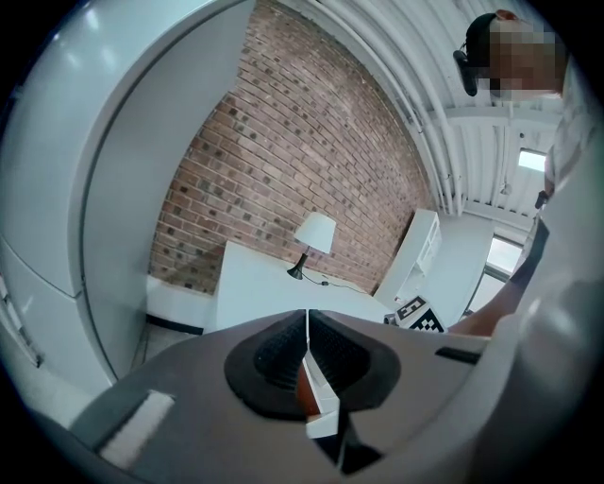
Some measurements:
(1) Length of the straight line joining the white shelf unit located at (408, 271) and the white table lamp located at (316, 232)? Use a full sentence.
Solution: The direct distance between the white shelf unit located at (408, 271) and the white table lamp located at (316, 232) works out to 1.432 m.
